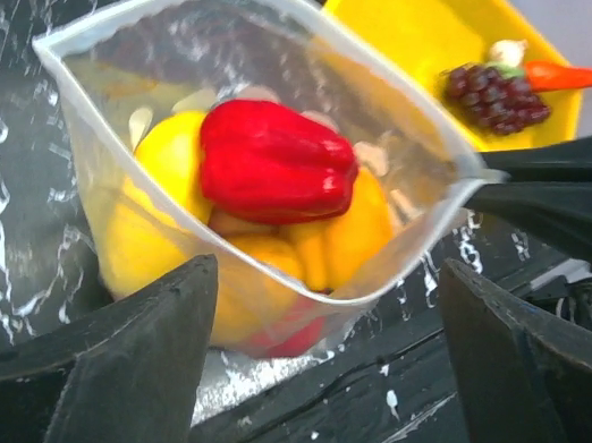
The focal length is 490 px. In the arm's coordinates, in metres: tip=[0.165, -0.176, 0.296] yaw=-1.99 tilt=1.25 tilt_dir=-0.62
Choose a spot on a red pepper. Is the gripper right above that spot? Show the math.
Red pepper: pixel (280, 165)
Spot straight below the gripper: (142, 332)
Gap right in the image ~ 0.025 m
Gap up in the image ~ 0.074 m
Image right, in the arm's axes = (cos(yaw), sin(yaw)) = (cos(-1.99), sin(-1.99)) = (-0.407, -0.913)
Image up, in the arm's axes = (-sin(yaw), cos(yaw)) = (0.913, -0.407)
Move = gap right * image right + gap up * image up = 0.025 * (-0.407, -0.913) + 0.074 * (0.913, -0.407) = (0.057, -0.053) m
Goal = tip + move = (0.165, -0.176) + (0.057, -0.053) = (0.222, -0.229) m
Length of the move = sqrt(0.057**2 + (-0.053)**2) = 0.078 m
Lined up (within 0.02 m)? 0.078 >= 0.02, so no
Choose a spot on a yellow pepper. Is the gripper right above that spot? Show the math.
Yellow pepper: pixel (340, 240)
Spot straight below the gripper: (142, 332)
Gap right in the image ~ 0.070 m
Gap up in the image ~ 0.042 m
Image right, in the arm's axes = (cos(yaw), sin(yaw)) = (cos(-1.99), sin(-1.99)) = (-0.407, -0.913)
Image up, in the arm's axes = (-sin(yaw), cos(yaw)) = (0.913, -0.407)
Move = gap right * image right + gap up * image up = 0.070 * (-0.407, -0.913) + 0.042 * (0.913, -0.407) = (0.010, -0.081) m
Goal = tip + move = (0.165, -0.176) + (0.010, -0.081) = (0.175, -0.257) m
Length of the move = sqrt(0.010**2 + (-0.081)**2) = 0.082 m
Lined up (within 0.02 m)? 0.082 >= 0.02, so no
